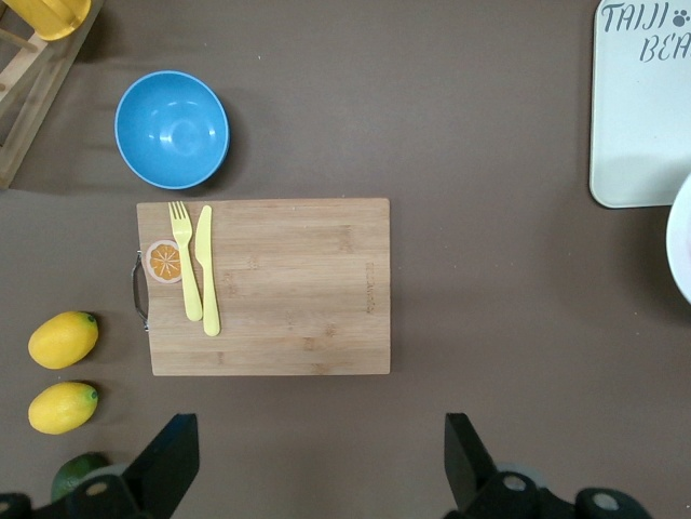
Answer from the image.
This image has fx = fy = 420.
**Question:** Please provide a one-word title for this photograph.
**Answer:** Tabletop

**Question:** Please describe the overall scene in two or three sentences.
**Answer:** The photograph shows a greyish-brown surface viewed from above, with a wooden cutting board holding a yellow fork, a yellow knife and what appears to be a citrus slice. A blue bowl, two yellow lemons and a dark green fruit are arranged around the board, while a white tray bearing lettering and part of another white item are visible at the right. Two black gripper fingers extend into view along the bottom edge.

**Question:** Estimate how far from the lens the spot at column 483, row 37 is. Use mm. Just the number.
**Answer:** 521

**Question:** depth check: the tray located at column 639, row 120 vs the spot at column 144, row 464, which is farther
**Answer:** tray located at column 639, row 120

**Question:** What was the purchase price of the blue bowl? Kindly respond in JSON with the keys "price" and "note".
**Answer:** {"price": null, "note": "The price of the blue bowl cannot be determined from the photograph."}

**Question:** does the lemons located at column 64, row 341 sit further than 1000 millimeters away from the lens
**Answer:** No

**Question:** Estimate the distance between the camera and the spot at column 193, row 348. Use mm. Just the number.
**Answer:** 573

